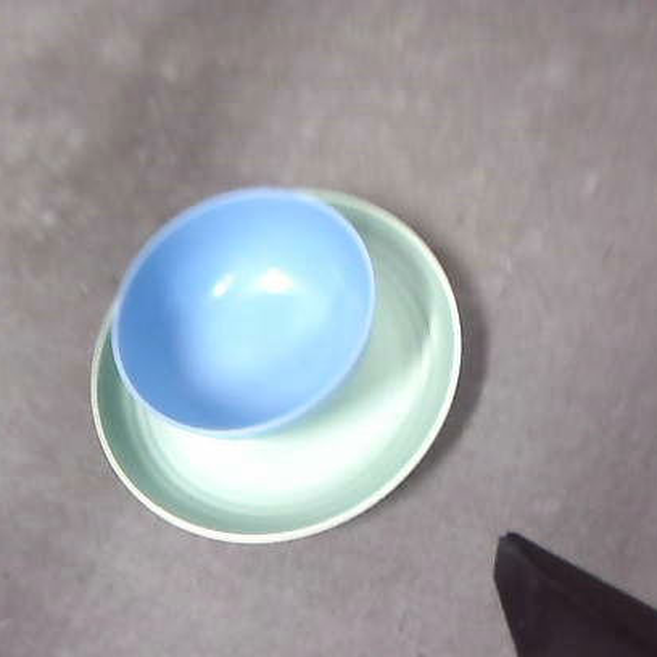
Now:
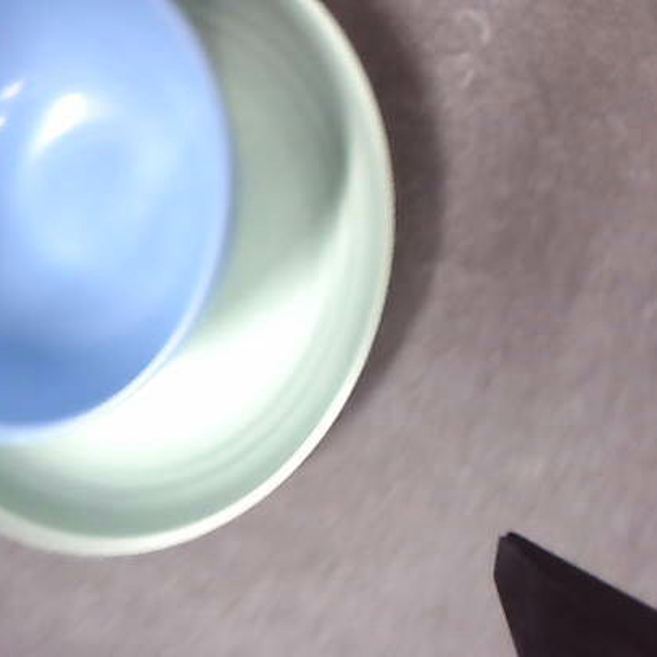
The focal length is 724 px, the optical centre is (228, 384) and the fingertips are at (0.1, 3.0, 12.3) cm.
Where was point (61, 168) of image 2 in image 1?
[253, 319]
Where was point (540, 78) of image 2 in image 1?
[542, 290]
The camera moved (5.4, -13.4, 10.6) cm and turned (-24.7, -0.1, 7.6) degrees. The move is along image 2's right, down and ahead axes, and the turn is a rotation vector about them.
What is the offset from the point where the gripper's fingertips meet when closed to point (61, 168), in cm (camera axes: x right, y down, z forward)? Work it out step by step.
In image 1: (253, 319)
Lens distortion: small
With the camera's turn undone = (253, 319) rotated by (24.7, 0.1, -7.6) degrees = (225, -34)
Shift in y = -34 - 168 = -202 px
Pixels from centre = -34 - 384 = -418 px
Depth = (focal length * move down - pixels from centre * move ahead) / shift = (724 * (-13.4) - (-418) * 10.6) / (-202) = (-9701.6 - (-4430.8)) / (-202) = -5270.8 / (-202) = 26.1 cm
Right of the camera = (x - centre x) * depth / focal length = (61 - 228) * 26.1 / 724 = -6.0 cm
Down from the camera = (y - centre y) * depth / focal length = (168 - 384) * 26.1 / 724 = -7.8 cm
From the fingertips = (right, down, depth) - fingertips = (-6.0, -7.8, 26.1) - (0.1, 3.0, 12.3) = (-6.1, -10.8, 13.8) cm
Would closing now pinch that exact spot? no
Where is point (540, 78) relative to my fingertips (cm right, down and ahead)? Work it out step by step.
In image 1: (542, 290)
Lens distortion: small
With the camera's turn undone = (542, 290) rotated by (24.7, 0.1, -7.6) degrees = (561, -123)
Shift in y = -123 - 78 = -201 px
Pixels from centre = -123 - 384 = -507 px
Depth = (focal length * move down - pixels from centre * move ahead) / shift = (724 * (-13.4) - (-507) * 10.6) / (-201) = (-9701.6 - (-5374.2)) / (-201) = -4327.4 / (-201) = 21.5 cm
Right of the camera = (x - centre x) * depth / focal length = (540 - 228) * 21.5 / 724 = 9.3 cm
Down from the camera = (y - centre y) * depth / focal length = (78 - 384) * 21.5 / 724 = -9.1 cm
From the fingertips = (right, down, depth) - fingertips = (9.3, -9.1, 21.5) - (0.1, 3.0, 12.3) = (9.2, -12.1, 9.2) cm
Would closing now pinch that exact spot? no
